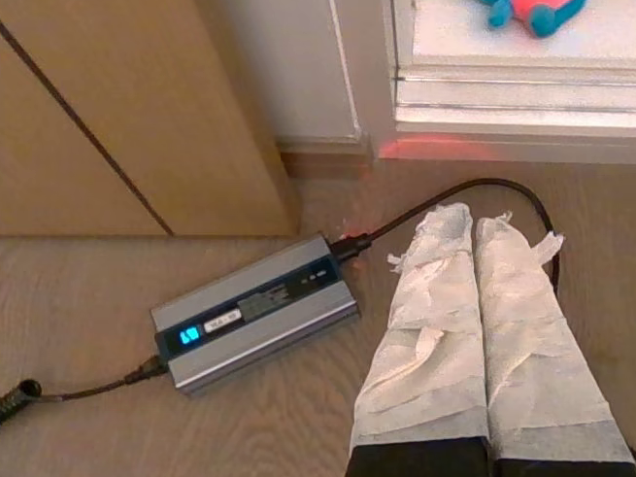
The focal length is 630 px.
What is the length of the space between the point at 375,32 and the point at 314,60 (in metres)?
0.07

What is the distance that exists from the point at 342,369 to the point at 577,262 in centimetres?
31.2

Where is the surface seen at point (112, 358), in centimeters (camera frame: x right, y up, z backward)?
(-24.0, -14.3, -78.4)

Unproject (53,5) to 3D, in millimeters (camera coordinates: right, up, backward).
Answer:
(-189, 169, -492)

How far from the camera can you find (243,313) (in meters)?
0.72

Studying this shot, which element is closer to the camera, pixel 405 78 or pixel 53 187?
pixel 53 187

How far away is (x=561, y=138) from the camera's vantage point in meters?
0.77

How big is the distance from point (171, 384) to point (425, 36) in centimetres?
54.0

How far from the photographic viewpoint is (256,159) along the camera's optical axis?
0.65m

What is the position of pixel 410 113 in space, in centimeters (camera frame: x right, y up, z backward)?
(11.7, 15.8, -79.2)

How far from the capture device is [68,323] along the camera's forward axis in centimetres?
81.4

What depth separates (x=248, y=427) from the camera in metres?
0.72

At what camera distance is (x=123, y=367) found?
0.78 metres

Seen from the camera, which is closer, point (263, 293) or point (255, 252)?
point (263, 293)

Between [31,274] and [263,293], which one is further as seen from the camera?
[31,274]

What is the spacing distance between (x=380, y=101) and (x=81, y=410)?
497mm

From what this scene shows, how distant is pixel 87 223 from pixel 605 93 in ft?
2.17

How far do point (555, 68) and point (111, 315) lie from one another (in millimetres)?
636

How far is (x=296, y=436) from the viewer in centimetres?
70.6

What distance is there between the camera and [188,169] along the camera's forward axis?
68.2 cm

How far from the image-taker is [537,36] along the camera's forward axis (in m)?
0.76
